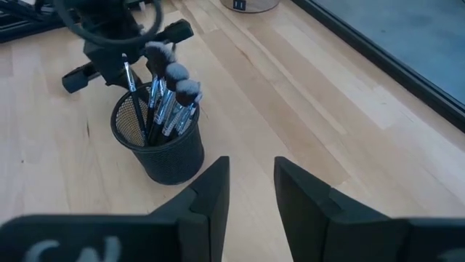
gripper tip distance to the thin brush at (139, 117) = 199 mm.
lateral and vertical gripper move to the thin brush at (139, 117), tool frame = 117 mm left, 22 mm down.
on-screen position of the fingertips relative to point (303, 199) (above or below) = Above.
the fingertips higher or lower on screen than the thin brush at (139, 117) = Lower.
